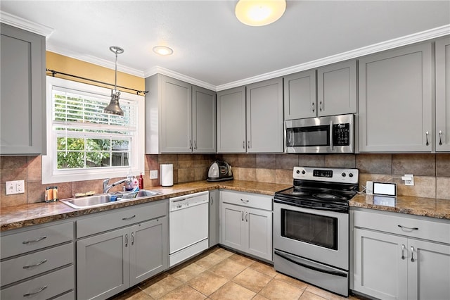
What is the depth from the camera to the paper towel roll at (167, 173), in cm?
290.4
